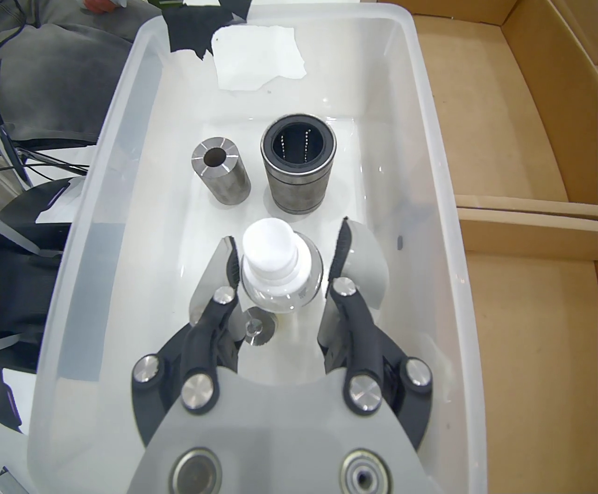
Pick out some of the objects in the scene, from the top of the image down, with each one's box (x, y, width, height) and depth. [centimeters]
black tape: [163, 0, 88, 59], 15.9 cm
translucent plastic bin: [28, 4, 458, 490], 17.1 cm
torn white paper: [212, 25, 94, 66], 17.9 cm
metal cylinder: [261, 114, 75, 100], 18.2 cm
metal cylinder: [192, 137, 59, 68], 18.3 cm
torn white paper: [36, 177, 49, 47], 47.7 cm
small round metal part: [213, 286, 22, 19], 8.8 cm
small round metal part: [133, 354, 26, 29], 6.7 cm
small round metal part: [406, 358, 26, 29], 6.6 cm
small round metal part: [181, 373, 33, 37], 5.6 cm
small round metal part: [349, 374, 33, 38], 5.6 cm

